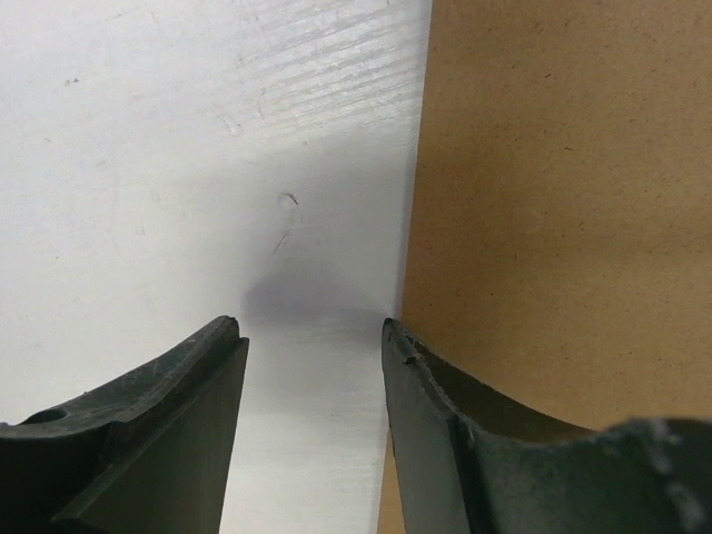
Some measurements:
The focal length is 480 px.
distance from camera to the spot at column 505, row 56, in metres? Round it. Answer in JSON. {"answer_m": 0.11}
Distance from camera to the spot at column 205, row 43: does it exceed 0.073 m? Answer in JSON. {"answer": true}
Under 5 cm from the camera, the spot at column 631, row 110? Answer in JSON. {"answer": false}
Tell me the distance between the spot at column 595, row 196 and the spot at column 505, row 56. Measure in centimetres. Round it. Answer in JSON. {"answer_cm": 4}
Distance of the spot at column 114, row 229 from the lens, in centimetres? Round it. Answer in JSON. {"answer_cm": 15}
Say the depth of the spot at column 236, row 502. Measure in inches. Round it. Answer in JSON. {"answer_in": 8}
